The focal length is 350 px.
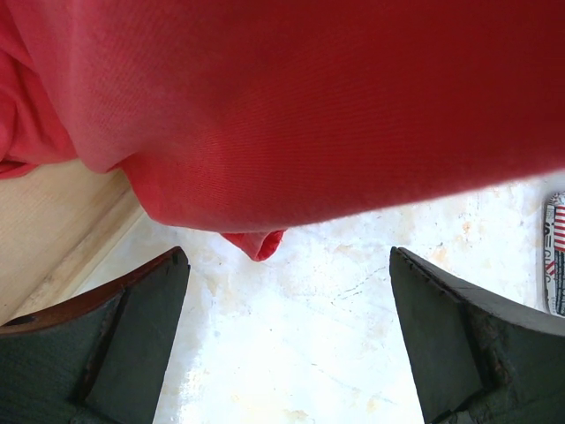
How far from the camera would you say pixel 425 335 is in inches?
4.30

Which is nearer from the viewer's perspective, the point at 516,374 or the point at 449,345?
the point at 516,374

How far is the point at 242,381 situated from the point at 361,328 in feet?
0.403

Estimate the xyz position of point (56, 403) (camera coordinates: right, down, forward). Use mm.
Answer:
(-47, 39, 69)

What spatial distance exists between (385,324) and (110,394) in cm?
30.3

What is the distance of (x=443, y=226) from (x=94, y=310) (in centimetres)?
36.5

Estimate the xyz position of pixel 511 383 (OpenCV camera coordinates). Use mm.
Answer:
(45, 34, 68)

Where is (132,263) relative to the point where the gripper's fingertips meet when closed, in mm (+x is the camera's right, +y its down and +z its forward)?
(-129, 23, 135)

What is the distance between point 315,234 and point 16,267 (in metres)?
0.245

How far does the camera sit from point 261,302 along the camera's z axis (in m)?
0.312

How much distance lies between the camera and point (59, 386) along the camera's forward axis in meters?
0.068

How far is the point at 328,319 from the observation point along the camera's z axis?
328mm

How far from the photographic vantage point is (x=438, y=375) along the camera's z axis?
0.101 metres

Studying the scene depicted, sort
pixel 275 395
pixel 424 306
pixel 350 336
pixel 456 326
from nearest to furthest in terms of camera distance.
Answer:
pixel 456 326, pixel 424 306, pixel 275 395, pixel 350 336

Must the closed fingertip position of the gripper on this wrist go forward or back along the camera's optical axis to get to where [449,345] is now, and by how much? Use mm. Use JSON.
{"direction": "back", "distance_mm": 56}

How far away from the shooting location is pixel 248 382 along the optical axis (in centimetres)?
30.2

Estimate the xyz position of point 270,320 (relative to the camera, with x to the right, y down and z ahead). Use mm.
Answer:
(-15, 97, 312)

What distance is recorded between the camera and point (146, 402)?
0.351ft

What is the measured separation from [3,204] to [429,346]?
304 millimetres

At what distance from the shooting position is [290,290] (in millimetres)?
320

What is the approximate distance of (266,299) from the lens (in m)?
0.313

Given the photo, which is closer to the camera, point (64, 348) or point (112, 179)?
point (64, 348)

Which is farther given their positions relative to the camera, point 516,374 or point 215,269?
point 215,269

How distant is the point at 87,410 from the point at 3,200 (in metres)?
0.254

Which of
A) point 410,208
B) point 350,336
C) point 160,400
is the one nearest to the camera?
point 160,400

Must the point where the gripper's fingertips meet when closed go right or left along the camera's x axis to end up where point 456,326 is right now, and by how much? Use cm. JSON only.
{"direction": "right", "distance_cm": 4.3}

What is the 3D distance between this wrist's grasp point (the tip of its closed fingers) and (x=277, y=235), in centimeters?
3.8
